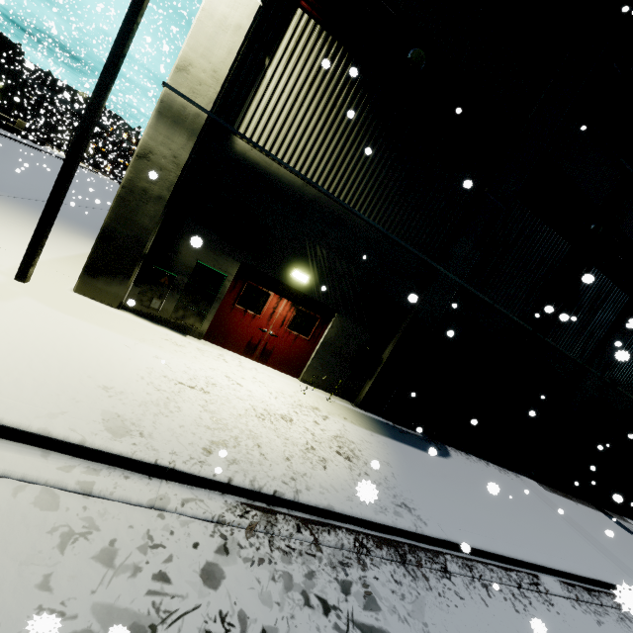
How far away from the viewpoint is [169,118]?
6727 millimetres

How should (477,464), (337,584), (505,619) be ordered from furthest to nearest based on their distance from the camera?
(477,464)
(505,619)
(337,584)

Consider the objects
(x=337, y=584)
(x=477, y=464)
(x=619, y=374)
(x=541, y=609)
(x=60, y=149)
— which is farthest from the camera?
(x=60, y=149)

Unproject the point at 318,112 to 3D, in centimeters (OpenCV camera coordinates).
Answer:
(6, -490, 759)

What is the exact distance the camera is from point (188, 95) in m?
6.70

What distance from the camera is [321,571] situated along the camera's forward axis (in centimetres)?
404

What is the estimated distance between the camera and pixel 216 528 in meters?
3.82

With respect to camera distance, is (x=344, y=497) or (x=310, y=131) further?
(x=310, y=131)

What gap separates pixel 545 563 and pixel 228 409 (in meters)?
7.38

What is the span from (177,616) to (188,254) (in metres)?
6.70

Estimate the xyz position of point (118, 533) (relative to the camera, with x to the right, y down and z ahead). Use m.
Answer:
(-2.01, 2.20, 3.20)

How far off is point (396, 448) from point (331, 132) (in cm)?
826

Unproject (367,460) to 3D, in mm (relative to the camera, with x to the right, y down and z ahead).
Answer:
(1113, 3144, 6914)

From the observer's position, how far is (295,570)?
12.6 feet

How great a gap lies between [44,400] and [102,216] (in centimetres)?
1771

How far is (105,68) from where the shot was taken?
18.9 ft

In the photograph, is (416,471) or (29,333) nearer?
(29,333)

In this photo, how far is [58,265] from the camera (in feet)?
26.5

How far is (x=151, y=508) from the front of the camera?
11.9 feet

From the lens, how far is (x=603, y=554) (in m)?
9.12

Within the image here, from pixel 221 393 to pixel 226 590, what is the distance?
11.5 feet

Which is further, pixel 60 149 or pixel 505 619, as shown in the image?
pixel 60 149

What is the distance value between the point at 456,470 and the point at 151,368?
8.65 metres
